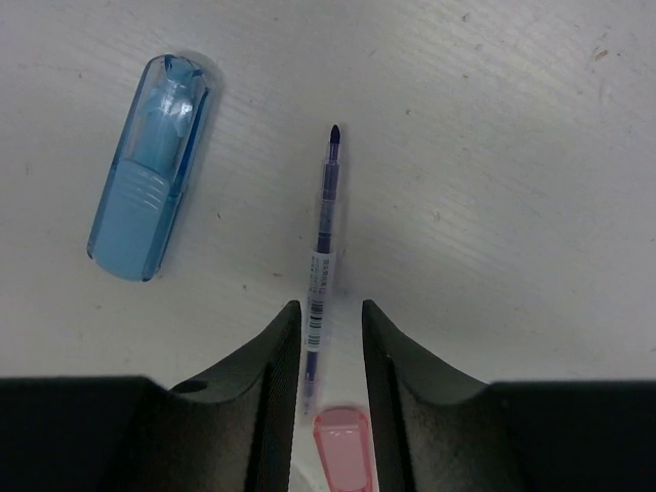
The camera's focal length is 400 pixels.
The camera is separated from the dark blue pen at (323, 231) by 0.15 m.
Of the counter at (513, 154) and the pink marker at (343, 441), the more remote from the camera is the pink marker.
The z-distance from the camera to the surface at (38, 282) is 0.17 m.
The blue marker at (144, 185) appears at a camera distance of 0.14 m.
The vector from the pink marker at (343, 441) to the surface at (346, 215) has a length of 0.12 m.
